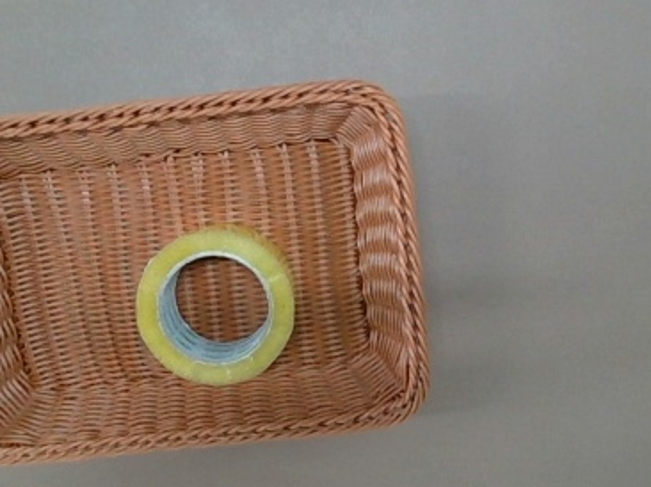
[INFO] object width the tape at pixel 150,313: 11.0 centimeters.
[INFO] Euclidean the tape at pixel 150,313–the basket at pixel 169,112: 13.9 centimeters.
